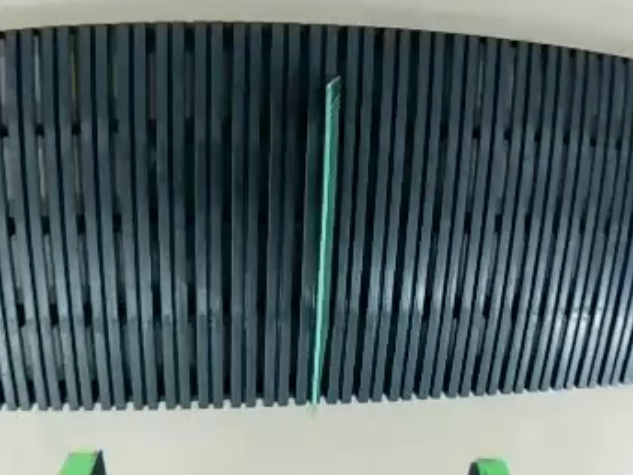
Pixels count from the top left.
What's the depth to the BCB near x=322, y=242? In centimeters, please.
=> It's 29.3 cm away.
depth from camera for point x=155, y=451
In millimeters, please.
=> The camera is 330 mm from point x=155, y=451.
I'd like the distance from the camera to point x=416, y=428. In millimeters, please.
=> Somewhere near 353 mm.
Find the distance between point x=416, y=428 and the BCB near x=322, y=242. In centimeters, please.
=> Around 13.1 cm.
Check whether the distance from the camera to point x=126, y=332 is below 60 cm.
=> Yes.
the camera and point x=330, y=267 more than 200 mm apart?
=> Yes.
